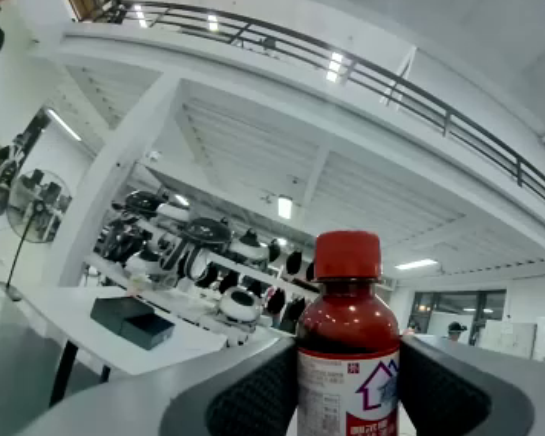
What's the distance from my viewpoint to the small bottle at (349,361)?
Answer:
Approx. 0.09 meters
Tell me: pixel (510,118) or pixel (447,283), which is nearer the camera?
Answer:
Pixel (510,118)
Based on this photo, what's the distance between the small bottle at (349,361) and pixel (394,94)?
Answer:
Approx. 2.94 meters
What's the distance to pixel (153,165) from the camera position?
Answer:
Approx. 1.85 meters
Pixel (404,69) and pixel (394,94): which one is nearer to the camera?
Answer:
Pixel (394,94)
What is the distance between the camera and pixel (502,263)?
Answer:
Approx. 2.59 meters
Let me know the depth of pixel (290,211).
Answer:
Approx. 3.59 meters
